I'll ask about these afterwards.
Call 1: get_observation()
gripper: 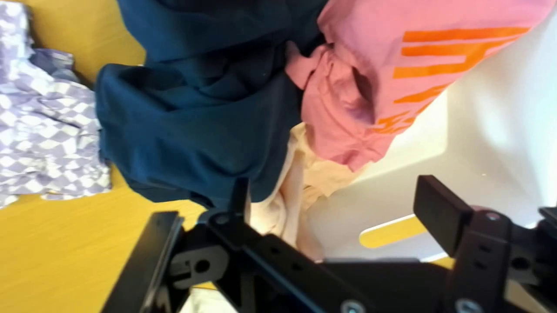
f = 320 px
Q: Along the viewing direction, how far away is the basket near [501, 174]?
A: The basket near [501, 174] appears at a camera distance of 39.4cm.
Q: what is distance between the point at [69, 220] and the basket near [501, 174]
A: The direct distance between the point at [69, 220] and the basket near [501, 174] works out to 57.3cm.
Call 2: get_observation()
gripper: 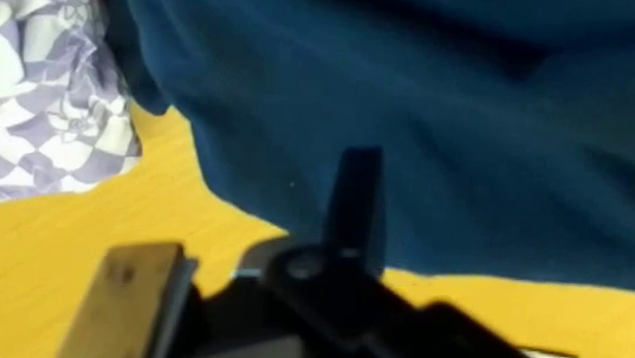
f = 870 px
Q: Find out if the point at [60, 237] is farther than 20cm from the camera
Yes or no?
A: Yes.
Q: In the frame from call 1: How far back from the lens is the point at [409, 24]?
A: The point at [409, 24] is at a depth of 24.6cm.
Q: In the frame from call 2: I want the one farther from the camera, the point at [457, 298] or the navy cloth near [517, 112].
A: Of the point at [457, 298] and the navy cloth near [517, 112], the one with the larger depth is the point at [457, 298].
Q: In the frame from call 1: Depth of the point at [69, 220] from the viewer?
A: The camera is separated from the point at [69, 220] by 44.8cm.
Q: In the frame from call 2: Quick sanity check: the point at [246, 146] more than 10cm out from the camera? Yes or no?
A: Yes.
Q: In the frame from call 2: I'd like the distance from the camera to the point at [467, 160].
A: The picture puts the point at [467, 160] at a depth of 17.7cm.
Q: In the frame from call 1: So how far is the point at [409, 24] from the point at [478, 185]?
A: The distance of the point at [409, 24] from the point at [478, 185] is about 25.4cm.
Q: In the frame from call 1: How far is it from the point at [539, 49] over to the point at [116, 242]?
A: From the point at [539, 49] to the point at [116, 242] it is 56.6cm.
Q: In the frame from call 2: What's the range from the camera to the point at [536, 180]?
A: The camera is separated from the point at [536, 180] by 17.1cm.
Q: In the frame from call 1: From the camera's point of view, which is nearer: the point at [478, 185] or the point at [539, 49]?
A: Between the point at [539, 49] and the point at [478, 185], the nearer to the camera turns out to be the point at [539, 49].
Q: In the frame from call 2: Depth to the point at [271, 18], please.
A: The point at [271, 18] sits 17.9cm from the camera.
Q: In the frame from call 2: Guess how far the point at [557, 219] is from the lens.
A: The camera depth at the point at [557, 219] is 17.6cm.
